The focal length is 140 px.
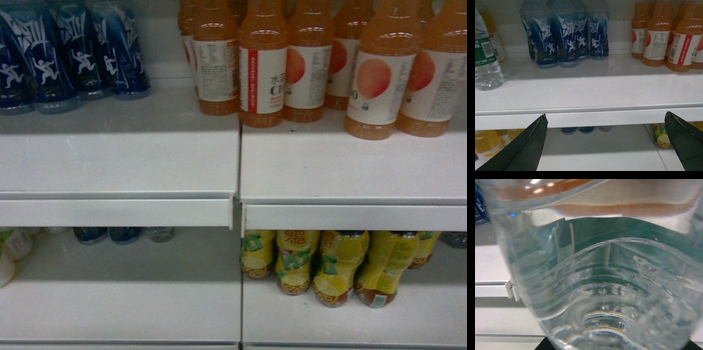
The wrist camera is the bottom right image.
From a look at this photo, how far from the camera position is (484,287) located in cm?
29.0

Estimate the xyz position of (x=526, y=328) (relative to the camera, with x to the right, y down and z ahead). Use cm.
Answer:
(-23.8, 22.1, 51.2)

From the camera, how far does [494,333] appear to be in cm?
51.2

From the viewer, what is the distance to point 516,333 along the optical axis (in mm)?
504

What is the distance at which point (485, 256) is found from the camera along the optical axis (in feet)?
1.196

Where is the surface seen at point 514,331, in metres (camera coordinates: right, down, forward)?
(-0.278, 0.231, 0.509)

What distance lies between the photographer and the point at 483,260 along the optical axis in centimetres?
35.3

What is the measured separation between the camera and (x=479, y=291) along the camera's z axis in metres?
0.298

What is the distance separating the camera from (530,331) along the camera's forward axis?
0.503 m

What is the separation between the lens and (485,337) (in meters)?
0.505

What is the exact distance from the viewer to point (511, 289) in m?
0.259

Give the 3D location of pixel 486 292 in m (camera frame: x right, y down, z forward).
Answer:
(-0.218, 0.052, 0.293)
